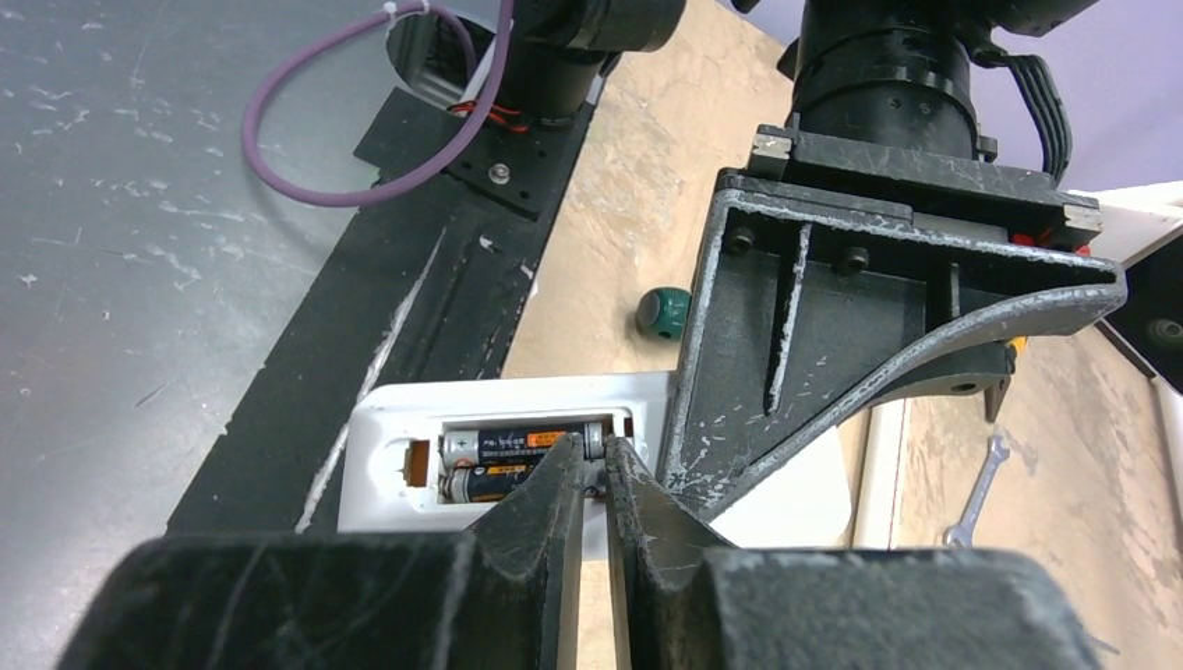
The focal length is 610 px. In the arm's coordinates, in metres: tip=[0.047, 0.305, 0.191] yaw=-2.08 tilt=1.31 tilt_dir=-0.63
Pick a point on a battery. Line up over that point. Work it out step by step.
Battery: pixel (490, 445)
Spot straight below the gripper: (445, 551)
Gap right in the picture ~ -0.021 m, after correcting for the viewing angle (in raw pixels, the point is right of the landing spot)
Gap up in the picture ~ 0.004 m
Picture right, in the arm's axes = (cos(yaw), sin(yaw)) = (cos(-2.08), sin(-2.08)) = (-0.487, -0.873)
Picture up, in the arm's axes = (-sin(yaw), cos(yaw)) = (0.873, -0.487)
Move = gap right * picture right + gap up * picture up = -0.021 * (-0.487, -0.873) + 0.004 * (0.873, -0.487) = (0.014, 0.016) m
Target = tip + move = (0.047, 0.305) + (0.014, 0.016) = (0.061, 0.321) m
Distance to move = sqrt(0.014**2 + 0.016**2) = 0.021 m
Lined up already (within 0.02 m)? 0.021 >= 0.02, so no
